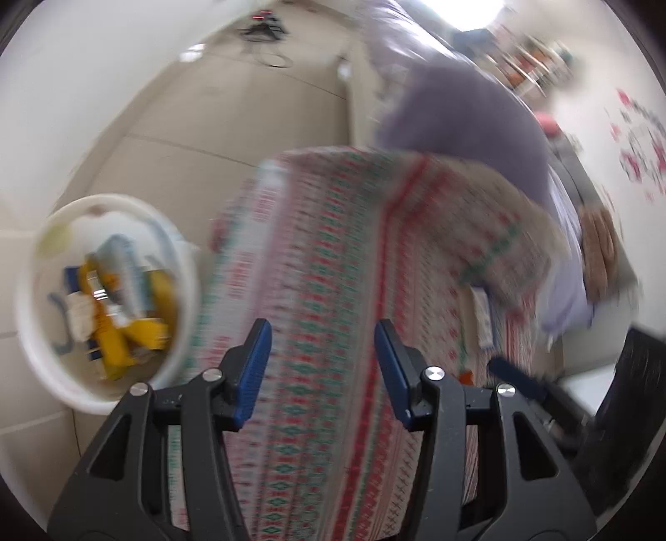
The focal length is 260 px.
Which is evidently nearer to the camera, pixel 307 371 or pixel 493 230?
pixel 307 371

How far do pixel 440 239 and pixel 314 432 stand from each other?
24.6 centimetres

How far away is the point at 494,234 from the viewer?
0.263 metres

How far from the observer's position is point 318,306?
0.207 metres

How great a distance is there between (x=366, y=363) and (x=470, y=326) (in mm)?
169

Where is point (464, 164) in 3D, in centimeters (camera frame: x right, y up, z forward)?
(14.3, 10.2, 21.9)

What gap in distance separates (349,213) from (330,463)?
0.228m

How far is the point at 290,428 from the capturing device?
0.530ft

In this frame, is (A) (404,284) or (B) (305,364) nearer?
(B) (305,364)

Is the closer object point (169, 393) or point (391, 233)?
point (169, 393)

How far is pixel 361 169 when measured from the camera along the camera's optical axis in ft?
0.782

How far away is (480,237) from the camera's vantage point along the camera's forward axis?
27.1cm

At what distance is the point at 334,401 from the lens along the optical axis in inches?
7.27

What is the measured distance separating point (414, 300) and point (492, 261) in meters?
0.137

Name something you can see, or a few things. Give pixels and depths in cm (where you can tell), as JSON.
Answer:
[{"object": "patterned tablecloth", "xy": [341, 258], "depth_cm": 23.1}, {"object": "small white packet", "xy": [483, 320], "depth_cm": 28.3}, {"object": "white trash bin", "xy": [25, 308]}, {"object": "purple bedcover", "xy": [470, 108], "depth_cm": 18.4}]

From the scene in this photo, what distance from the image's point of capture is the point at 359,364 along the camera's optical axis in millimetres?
205

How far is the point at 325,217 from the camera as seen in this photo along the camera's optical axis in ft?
0.755

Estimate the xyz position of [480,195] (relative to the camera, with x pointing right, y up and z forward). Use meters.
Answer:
(0.172, 0.076, 0.237)
